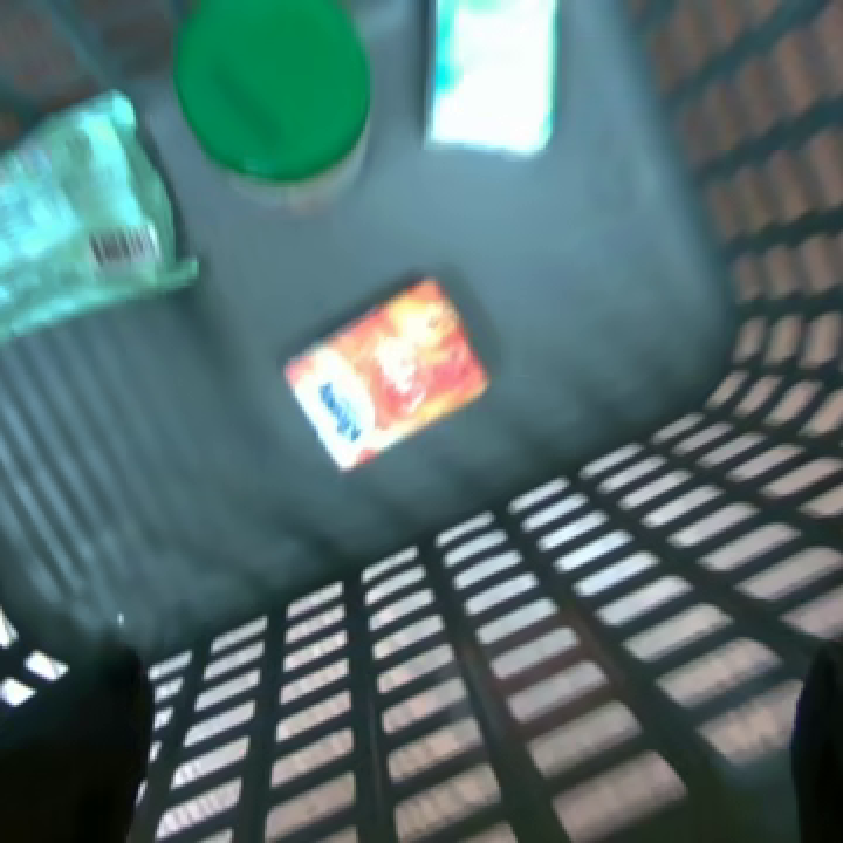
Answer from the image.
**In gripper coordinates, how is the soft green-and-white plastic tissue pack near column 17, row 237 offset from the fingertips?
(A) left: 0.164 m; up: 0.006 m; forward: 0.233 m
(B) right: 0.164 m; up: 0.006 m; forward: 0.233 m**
A

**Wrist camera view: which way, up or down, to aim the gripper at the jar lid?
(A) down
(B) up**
B

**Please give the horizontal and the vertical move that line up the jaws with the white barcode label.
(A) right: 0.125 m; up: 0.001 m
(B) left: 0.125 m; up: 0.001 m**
B

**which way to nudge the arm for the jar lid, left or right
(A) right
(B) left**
B

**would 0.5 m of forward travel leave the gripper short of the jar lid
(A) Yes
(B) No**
B

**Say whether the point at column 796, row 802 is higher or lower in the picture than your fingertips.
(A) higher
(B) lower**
B

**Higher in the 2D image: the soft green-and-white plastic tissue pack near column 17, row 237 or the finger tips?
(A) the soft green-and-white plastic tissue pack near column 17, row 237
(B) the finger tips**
A

